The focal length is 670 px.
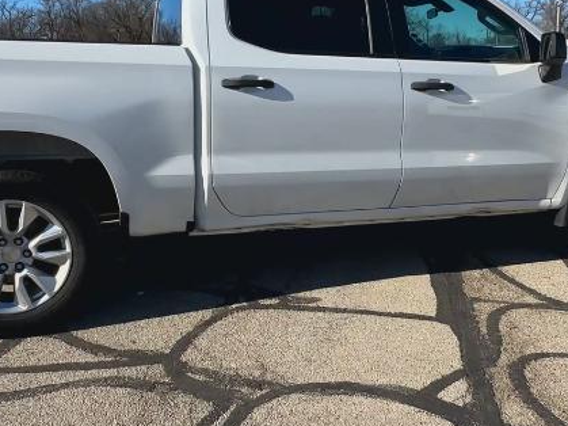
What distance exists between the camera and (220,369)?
3.08 meters

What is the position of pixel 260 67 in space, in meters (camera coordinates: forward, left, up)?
(3.55, 0.12, 0.78)

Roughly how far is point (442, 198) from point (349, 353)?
132 centimetres

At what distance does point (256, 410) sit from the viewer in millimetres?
2737

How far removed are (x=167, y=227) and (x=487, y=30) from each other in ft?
7.61

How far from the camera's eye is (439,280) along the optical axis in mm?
4249

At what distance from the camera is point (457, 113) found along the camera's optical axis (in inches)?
156

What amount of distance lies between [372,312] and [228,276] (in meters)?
1.05

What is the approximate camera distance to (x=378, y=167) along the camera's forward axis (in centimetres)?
386

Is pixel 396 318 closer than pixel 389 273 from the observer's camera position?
Yes

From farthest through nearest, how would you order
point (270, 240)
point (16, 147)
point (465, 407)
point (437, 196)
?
1. point (270, 240)
2. point (437, 196)
3. point (16, 147)
4. point (465, 407)

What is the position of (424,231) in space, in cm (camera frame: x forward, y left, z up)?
(544, -114, -14)

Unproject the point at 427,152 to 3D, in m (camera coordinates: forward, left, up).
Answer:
(3.95, -0.85, 0.36)

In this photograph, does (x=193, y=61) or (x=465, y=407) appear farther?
(x=193, y=61)

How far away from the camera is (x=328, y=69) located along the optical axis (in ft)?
12.0

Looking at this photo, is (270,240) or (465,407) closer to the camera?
(465,407)

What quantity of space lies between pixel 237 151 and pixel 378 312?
1162 mm

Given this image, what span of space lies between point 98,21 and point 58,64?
384cm

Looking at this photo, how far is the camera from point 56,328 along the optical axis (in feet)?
11.5

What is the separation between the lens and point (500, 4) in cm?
412

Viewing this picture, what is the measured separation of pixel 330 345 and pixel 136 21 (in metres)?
3.74

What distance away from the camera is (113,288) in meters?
4.14

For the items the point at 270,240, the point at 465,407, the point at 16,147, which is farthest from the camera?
the point at 270,240
